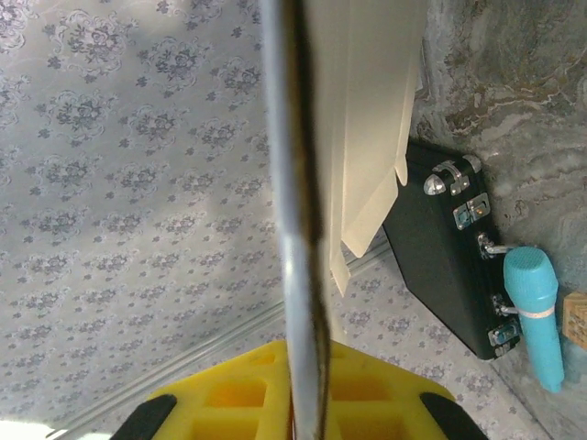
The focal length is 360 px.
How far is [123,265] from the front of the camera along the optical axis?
0.61m

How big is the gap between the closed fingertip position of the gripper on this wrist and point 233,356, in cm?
82.9

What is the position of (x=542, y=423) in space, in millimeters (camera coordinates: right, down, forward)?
(403, 330, 577)

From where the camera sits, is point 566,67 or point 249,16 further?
point 249,16

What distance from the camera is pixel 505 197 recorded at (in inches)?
14.30

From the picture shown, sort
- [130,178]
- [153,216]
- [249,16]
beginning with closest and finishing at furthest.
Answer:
[249,16], [130,178], [153,216]

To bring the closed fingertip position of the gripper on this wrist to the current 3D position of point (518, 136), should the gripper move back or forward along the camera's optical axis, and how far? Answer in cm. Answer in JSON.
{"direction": "forward", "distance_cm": 21.1}

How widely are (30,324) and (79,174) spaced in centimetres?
32.1

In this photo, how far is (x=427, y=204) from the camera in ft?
1.25

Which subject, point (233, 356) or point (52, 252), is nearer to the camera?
point (52, 252)

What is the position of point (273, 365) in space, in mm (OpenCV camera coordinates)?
(-5, 31, 78)

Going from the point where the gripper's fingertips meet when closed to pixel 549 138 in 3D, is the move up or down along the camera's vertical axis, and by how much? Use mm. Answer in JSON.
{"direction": "up", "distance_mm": 99}

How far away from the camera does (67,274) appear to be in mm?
571

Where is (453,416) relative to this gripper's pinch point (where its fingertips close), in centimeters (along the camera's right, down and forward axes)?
(2.5, -0.4, -3.6)

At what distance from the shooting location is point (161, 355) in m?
0.84

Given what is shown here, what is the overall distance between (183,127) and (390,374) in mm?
477

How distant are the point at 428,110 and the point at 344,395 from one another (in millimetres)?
403

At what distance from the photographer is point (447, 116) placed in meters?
0.38

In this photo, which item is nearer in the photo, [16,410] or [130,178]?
[130,178]

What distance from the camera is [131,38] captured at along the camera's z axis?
392 millimetres

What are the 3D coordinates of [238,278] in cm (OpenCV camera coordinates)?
(-12.1, 12.3, 76.3)

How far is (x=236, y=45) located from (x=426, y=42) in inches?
8.94

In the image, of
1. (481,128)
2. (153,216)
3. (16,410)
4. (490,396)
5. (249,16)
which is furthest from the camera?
(16,410)

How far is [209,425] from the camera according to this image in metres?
0.06

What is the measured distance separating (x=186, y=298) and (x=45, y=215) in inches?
12.71

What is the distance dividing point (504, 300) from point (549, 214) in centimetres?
15.7

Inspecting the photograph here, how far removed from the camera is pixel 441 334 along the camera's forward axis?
751mm
